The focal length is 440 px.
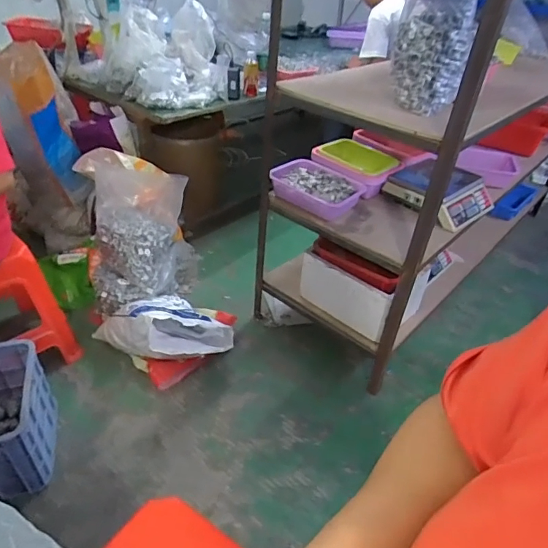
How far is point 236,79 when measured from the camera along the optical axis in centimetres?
189.2

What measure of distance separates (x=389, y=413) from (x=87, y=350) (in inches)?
44.93

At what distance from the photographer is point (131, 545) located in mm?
780

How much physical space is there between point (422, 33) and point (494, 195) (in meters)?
0.680

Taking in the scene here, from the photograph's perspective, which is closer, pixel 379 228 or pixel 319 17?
pixel 379 228

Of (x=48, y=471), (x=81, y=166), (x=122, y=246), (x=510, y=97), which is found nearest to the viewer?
(x=510, y=97)

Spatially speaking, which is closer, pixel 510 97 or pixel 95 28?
pixel 510 97

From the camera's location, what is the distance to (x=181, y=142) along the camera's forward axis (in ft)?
7.043

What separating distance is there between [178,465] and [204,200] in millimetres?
1323

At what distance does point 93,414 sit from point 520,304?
172.3 cm

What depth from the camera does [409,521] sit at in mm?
299

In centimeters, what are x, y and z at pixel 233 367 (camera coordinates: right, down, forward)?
(-14.9, 34.8, 165.8)

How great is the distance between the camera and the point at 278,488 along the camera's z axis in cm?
130.2

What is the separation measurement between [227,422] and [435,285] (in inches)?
36.68

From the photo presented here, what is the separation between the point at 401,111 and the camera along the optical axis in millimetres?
1114

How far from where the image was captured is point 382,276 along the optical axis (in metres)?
1.352

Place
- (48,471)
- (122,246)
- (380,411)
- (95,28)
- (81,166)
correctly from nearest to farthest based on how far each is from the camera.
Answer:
(48,471), (380,411), (122,246), (81,166), (95,28)

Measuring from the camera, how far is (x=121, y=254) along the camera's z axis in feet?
5.353

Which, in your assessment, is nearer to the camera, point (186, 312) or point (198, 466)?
point (198, 466)

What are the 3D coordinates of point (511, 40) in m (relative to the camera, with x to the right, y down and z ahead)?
(0.786, -0.774, 1.441)

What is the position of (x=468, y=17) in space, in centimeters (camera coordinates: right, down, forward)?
(43.0, -56.7, 96.5)

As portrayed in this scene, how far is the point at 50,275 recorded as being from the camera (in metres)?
1.966

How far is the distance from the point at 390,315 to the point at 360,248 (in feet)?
0.749
